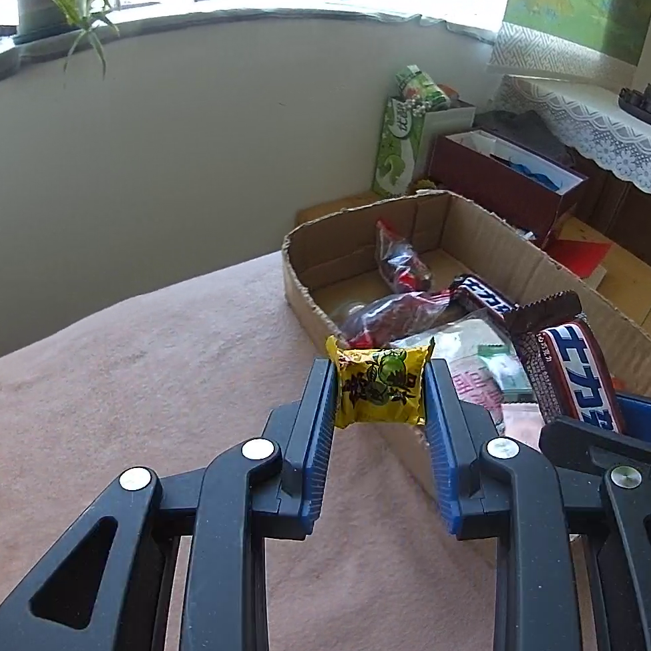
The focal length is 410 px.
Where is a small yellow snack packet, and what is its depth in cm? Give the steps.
Location: (382, 386)
Edges: (376, 423), (379, 349)
Span in the image = sqrt((379 - 376)^2 + (423 - 349)^2) = 74 px
True span ≈ 2.2 cm
Depth = focal length * true span / span in the image = 410 * 2.2 / 74 = 12.2 cm
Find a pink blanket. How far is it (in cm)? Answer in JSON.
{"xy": [88, 396], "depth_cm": 21.4}
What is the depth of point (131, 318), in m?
0.272
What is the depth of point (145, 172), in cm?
59.4
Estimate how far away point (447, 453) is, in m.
0.079
